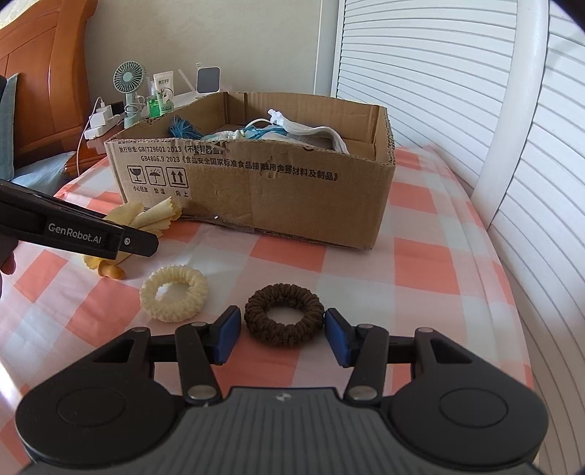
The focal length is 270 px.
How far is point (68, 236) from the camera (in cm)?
10.0
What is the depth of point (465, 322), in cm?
15.8
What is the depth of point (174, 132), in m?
0.290
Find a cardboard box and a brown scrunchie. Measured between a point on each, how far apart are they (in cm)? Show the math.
Cardboard box: at (311, 193), depth ≈ 18.6 cm
Brown scrunchie: at (273, 334), depth ≈ 14.7 cm
Difference in the image plane ≈ 8.9 cm
Depth difference = 18.6 - 14.7 = 3.9 cm
Distance = √(difference in the image plane² + depth difference²) = √(8.9² + 3.9²) = 9.7 cm
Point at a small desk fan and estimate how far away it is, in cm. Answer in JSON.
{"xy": [128, 76], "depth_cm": 58.4}
